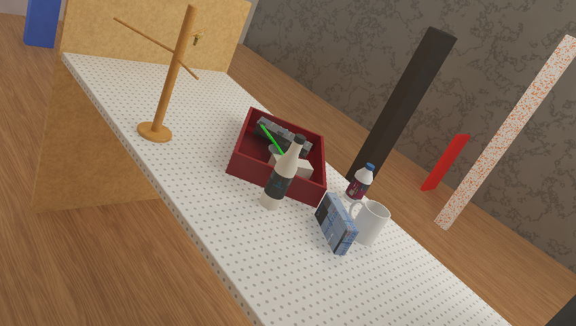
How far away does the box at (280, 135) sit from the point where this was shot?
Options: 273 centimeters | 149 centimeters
149 centimeters
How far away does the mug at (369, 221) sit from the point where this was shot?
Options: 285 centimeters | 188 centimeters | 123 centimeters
123 centimeters
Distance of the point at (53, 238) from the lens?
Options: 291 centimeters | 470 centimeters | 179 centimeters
179 centimeters
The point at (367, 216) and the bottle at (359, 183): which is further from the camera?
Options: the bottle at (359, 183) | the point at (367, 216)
the bottle at (359, 183)
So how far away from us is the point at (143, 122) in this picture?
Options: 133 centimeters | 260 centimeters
133 centimeters
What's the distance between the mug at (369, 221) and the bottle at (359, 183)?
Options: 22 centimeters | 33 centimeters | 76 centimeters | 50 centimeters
22 centimeters
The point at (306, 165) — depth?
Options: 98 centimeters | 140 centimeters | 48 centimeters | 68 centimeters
140 centimeters
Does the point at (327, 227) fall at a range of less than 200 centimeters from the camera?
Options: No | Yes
Yes
